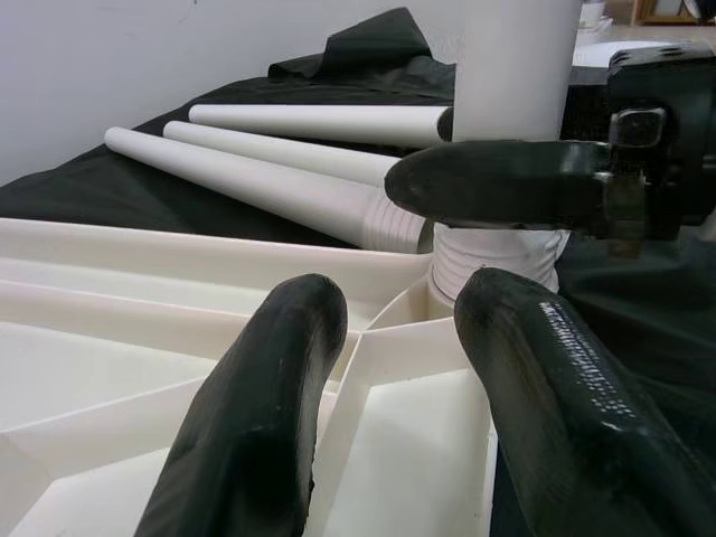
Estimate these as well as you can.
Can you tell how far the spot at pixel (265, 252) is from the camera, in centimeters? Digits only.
25.4
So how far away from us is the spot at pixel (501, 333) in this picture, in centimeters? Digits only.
7.6
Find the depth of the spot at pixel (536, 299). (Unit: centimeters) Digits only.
7.4
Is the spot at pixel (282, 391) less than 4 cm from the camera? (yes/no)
No.
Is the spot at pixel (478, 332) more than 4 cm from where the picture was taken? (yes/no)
Yes.
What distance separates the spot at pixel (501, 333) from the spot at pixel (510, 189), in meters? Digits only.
0.073
